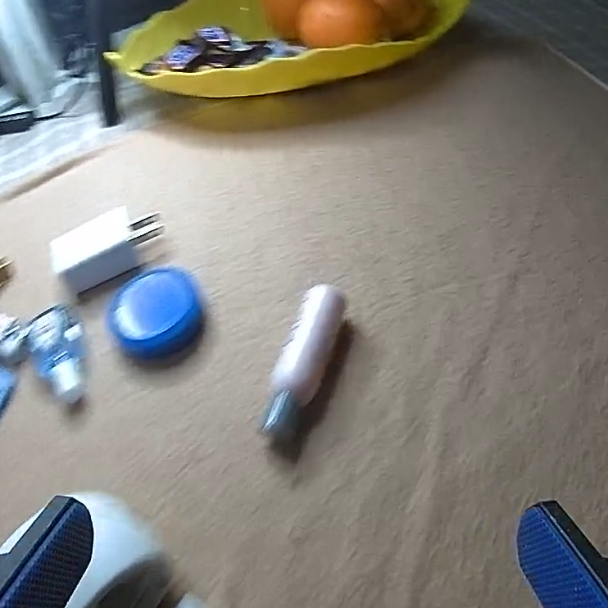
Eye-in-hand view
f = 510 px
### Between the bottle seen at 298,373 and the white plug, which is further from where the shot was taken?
the white plug

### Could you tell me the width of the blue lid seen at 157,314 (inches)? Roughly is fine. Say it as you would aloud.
two inches

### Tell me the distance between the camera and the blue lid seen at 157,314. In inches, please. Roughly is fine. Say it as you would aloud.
ten inches

